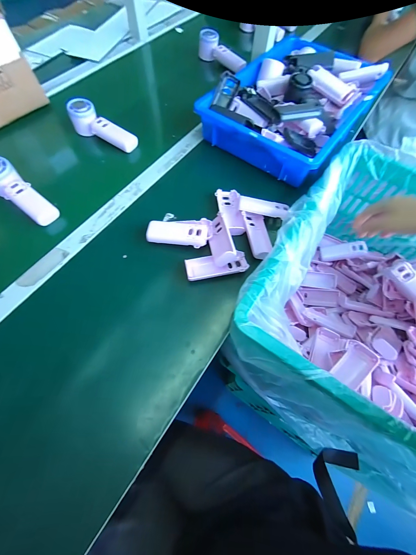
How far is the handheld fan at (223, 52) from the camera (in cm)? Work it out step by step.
Edges: (200, 30), (240, 70)
Physical size ≈ 17.0 cm
Size in pixels = √((240 - 200)² + (70 - 30)²) = 57 px
Focal length ≈ 240 px
Depth = focal length × physical size / size in pixels = 240 × 17.0 / 57 = 71.6 cm
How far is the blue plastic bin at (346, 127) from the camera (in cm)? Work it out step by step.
Edges: (194, 110), (391, 72)
Physical size ≈ 47.1 cm
Size in pixels = √((391 - 194)² + (110 - 72)²) = 201 px
Depth = focal length × physical size / size in pixels = 240 × 47.1 / 201 = 56.2 cm
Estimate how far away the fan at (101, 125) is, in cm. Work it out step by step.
Edges: (66, 104), (130, 153)
Physical size ≈ 18.4 cm
Size in pixels = √((130 - 66)² + (153 - 104)²) = 81 px
Depth = focal length × physical size / size in pixels = 240 × 18.4 / 81 = 54.5 cm
